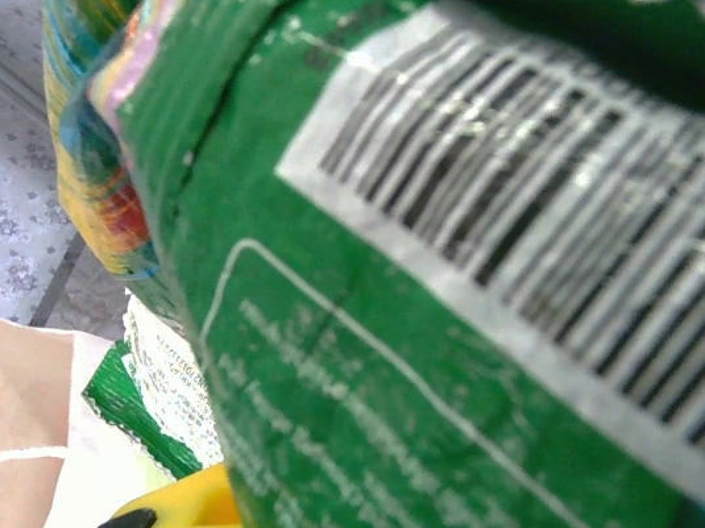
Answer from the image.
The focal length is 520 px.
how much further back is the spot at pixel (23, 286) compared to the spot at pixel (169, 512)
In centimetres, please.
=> Along the optical axis, the spot at pixel (23, 286) is offset behind the spot at pixel (169, 512) by 71.0 cm.
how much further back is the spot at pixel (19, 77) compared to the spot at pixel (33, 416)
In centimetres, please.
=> Along the optical axis, the spot at pixel (19, 77) is offset behind the spot at pixel (33, 416) by 32.8 cm.
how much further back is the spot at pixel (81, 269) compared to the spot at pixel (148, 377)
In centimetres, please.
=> Along the optical axis, the spot at pixel (81, 269) is offset behind the spot at pixel (148, 377) by 64.8 cm.
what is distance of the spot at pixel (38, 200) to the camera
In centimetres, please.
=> The camera sees the spot at pixel (38, 200) at a depth of 79.3 cm.
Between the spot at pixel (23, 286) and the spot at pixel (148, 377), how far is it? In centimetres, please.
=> distance from the spot at pixel (148, 377) to the spot at pixel (23, 286) is roughly 78.4 cm
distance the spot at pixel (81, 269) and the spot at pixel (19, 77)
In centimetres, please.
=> Going straight from the spot at pixel (81, 269) to the spot at pixel (19, 77) covers 28.6 cm.
